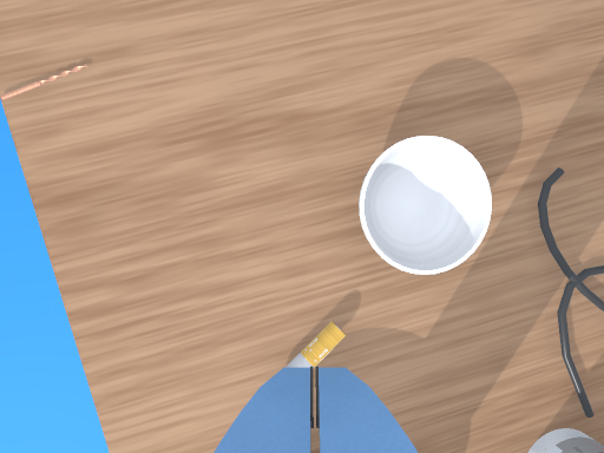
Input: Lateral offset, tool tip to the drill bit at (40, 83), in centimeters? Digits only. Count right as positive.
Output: -17.2
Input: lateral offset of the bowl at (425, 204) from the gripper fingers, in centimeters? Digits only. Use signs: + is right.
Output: 8.3
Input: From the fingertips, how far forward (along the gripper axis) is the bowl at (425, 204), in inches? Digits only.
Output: 8.3
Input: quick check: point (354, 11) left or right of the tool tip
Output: right
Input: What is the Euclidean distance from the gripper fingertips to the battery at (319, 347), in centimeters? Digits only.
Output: 19.9
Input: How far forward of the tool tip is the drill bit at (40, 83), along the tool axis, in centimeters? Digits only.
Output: 21.2
